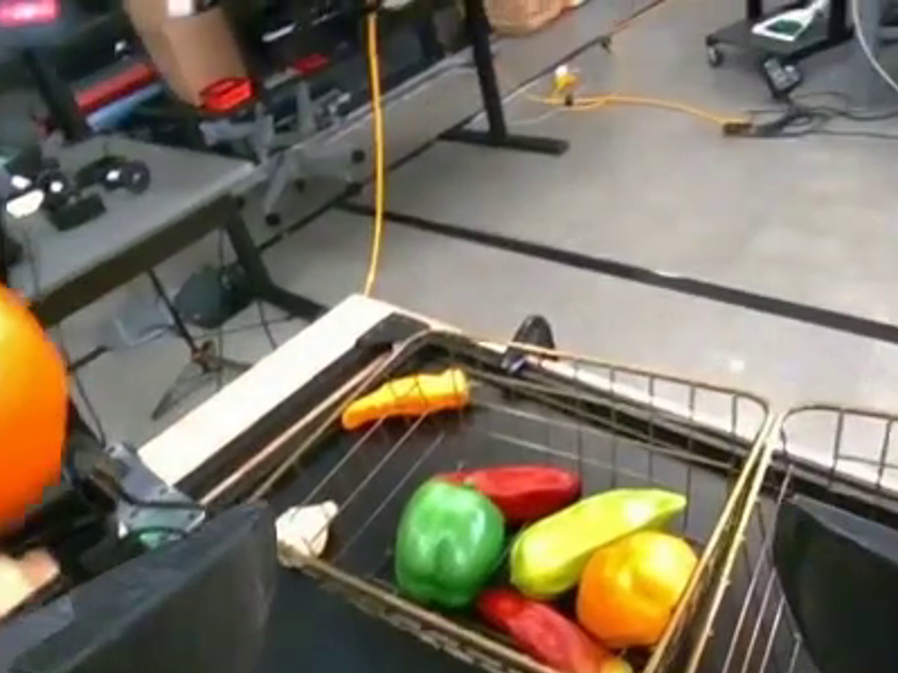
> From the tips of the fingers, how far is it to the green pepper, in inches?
15.5 inches.
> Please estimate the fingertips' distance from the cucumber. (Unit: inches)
15.7 inches.
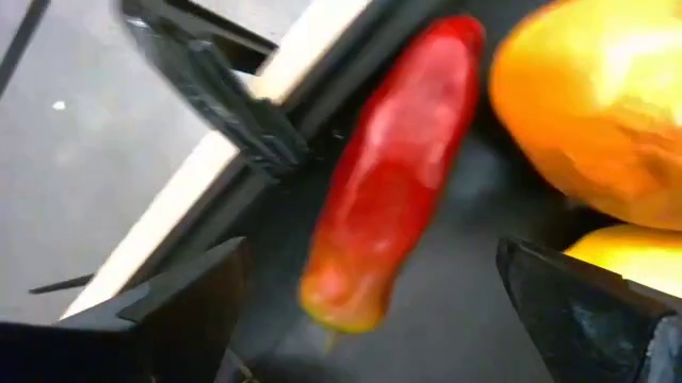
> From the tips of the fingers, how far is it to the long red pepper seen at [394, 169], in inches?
1.2 inches.
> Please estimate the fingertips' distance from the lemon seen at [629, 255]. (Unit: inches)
2.8 inches.
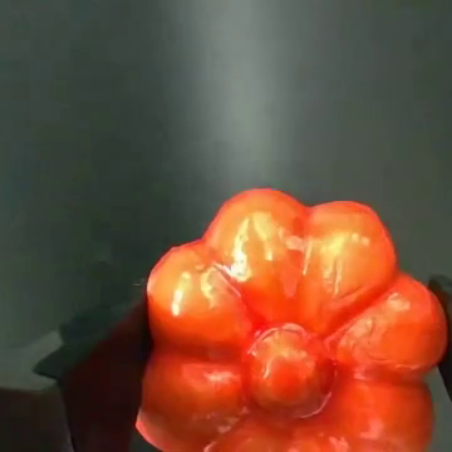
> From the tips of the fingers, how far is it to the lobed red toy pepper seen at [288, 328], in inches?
1.0 inches.
